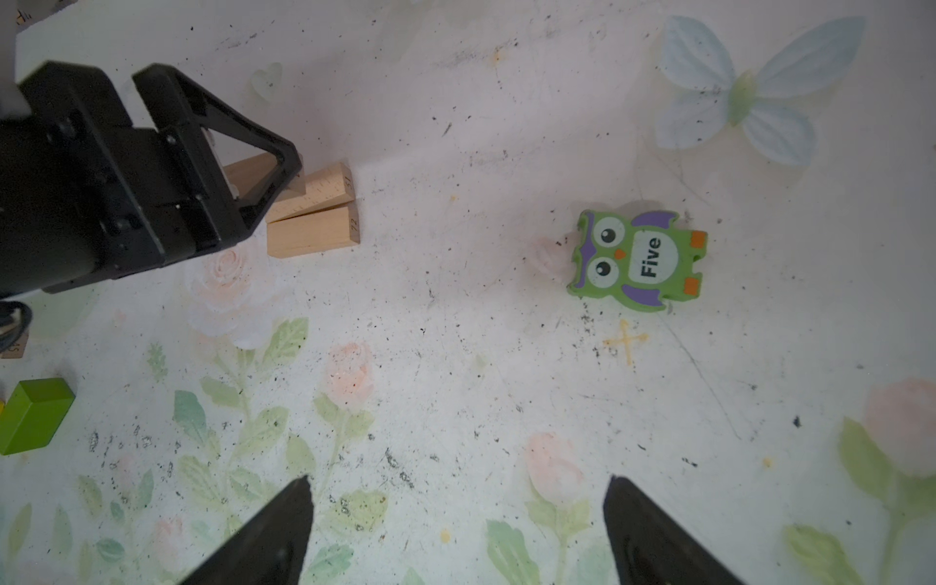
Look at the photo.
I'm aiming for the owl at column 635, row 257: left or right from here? Right
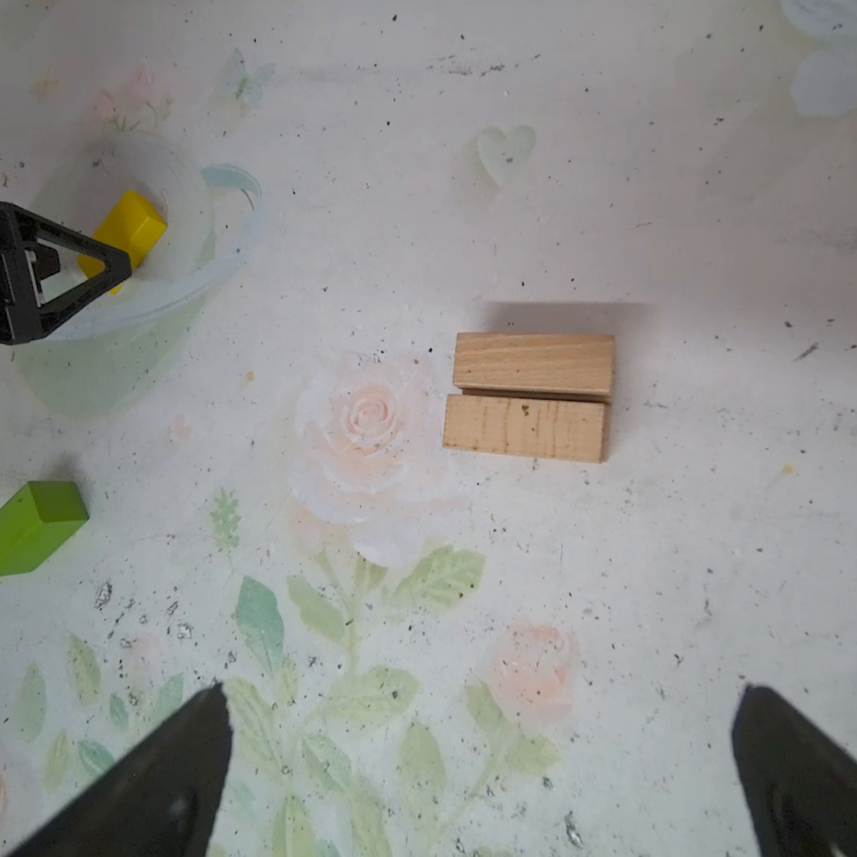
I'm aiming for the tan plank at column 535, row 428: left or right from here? Right
